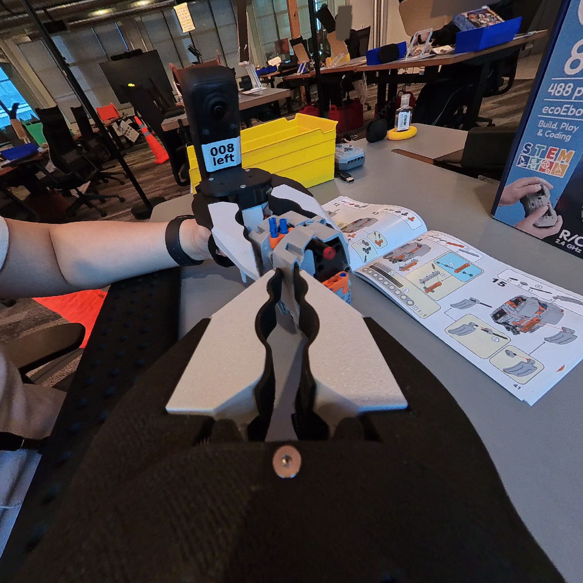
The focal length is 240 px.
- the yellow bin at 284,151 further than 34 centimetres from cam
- yes
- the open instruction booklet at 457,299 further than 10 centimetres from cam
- yes
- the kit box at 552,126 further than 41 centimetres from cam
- no
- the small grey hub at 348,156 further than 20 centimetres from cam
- yes
